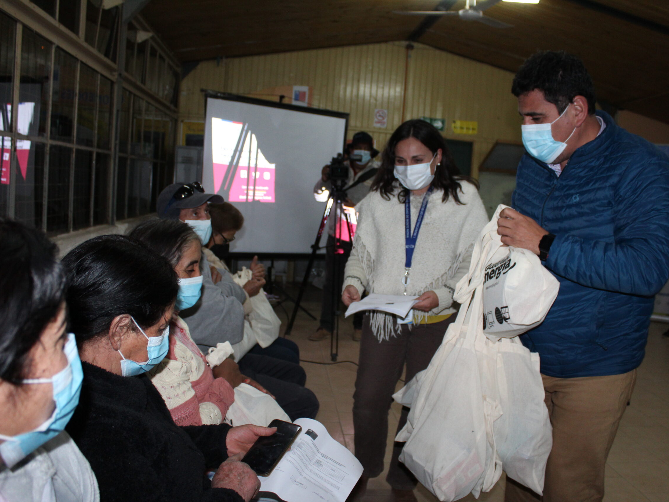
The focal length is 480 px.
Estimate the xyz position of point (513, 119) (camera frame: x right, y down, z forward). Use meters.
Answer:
(2.76, -2.02, 7.38)

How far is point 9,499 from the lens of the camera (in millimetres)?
631

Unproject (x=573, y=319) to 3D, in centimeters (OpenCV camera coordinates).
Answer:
(65, 19, 130)

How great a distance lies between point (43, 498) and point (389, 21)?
6.43m

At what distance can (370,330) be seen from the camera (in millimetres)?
1881

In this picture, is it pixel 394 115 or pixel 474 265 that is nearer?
pixel 474 265

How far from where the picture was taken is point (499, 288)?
50.7 inches

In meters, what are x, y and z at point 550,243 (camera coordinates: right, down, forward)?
(0.56, -0.02, 1.25)

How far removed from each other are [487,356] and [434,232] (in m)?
0.62

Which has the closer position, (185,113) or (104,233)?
(104,233)

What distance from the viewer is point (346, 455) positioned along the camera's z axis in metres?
1.35

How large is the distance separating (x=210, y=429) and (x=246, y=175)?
336 cm

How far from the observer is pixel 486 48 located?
656 cm

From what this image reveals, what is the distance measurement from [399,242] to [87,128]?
111 inches

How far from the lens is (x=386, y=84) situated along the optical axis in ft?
23.4

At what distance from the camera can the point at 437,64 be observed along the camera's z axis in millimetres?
7197

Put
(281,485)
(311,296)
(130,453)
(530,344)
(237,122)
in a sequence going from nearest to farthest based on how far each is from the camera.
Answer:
(130,453), (281,485), (530,344), (237,122), (311,296)

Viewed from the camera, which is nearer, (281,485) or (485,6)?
(281,485)

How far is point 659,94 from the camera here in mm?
6146

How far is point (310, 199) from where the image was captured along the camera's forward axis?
478 cm

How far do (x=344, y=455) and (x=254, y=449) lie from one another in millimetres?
253

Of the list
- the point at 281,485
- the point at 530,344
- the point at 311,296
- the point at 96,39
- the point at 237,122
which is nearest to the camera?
the point at 281,485

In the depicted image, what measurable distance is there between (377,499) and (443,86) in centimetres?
645
